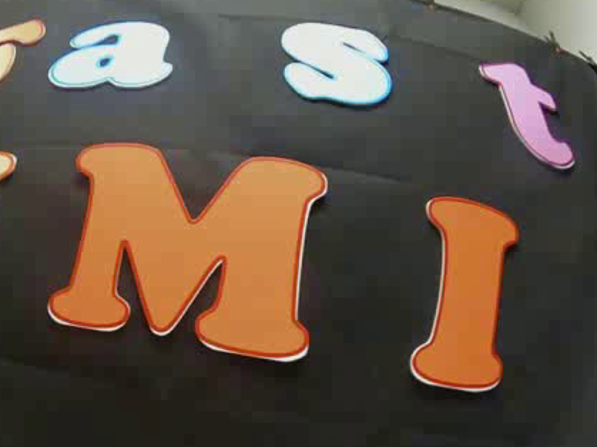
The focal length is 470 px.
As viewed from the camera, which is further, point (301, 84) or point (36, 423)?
point (301, 84)

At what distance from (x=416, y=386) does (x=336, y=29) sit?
0.809 m

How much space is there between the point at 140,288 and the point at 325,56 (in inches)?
25.04

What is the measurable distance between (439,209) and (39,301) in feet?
2.010

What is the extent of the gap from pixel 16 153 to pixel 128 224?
0.970ft

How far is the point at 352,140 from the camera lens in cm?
73.6

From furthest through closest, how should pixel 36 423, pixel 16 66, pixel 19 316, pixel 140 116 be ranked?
1. pixel 16 66
2. pixel 140 116
3. pixel 19 316
4. pixel 36 423

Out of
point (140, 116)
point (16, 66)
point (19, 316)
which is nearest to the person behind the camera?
point (19, 316)

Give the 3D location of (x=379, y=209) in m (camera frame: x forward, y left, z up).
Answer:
(0.665, -0.120, 0.027)

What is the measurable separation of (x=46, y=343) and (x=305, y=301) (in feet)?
1.219

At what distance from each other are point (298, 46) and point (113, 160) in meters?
0.481

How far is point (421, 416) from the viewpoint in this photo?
1.812ft

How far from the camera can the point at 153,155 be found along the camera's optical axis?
2.292ft

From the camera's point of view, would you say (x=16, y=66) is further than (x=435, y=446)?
Yes

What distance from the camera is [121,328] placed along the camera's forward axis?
1.867ft

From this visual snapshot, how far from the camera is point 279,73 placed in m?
0.831

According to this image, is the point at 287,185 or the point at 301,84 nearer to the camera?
the point at 287,185

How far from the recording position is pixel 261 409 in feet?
1.792

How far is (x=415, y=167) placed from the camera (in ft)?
2.339

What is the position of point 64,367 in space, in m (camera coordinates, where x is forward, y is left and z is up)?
(0.534, 0.316, -0.223)

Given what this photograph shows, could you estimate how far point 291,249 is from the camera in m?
0.630

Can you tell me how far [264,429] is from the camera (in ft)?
1.762

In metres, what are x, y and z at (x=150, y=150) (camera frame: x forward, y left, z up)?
(0.704, 0.225, 0.138)
